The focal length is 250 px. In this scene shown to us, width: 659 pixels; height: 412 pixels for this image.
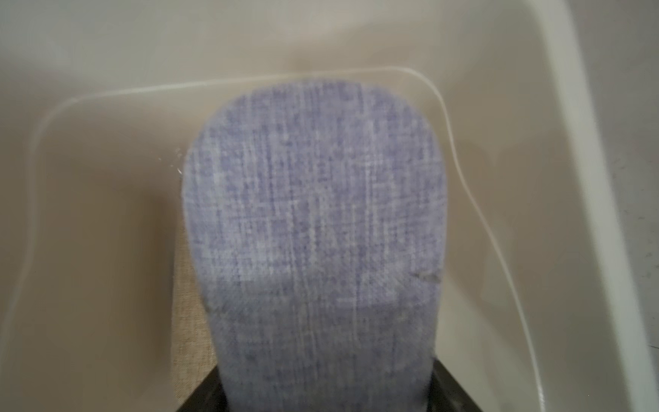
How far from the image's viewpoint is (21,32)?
79 mm

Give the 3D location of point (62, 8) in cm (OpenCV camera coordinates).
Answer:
(-8.1, -5.6, 7.8)

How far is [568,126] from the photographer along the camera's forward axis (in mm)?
94

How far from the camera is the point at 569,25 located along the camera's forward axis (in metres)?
0.10

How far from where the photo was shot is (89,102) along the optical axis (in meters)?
0.10

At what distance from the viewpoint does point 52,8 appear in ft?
0.25

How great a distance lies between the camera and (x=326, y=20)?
87 millimetres

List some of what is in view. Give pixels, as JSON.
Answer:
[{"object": "lavender case", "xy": [314, 229]}]

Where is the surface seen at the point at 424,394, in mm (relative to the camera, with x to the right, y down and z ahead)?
(25, 47, 67)

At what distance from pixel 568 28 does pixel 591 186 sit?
0.05 metres

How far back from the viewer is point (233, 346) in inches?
2.43

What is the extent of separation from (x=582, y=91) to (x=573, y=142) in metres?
0.02

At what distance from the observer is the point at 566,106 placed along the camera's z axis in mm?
94

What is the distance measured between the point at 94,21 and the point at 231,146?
0.240 feet

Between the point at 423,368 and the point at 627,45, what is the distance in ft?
0.92
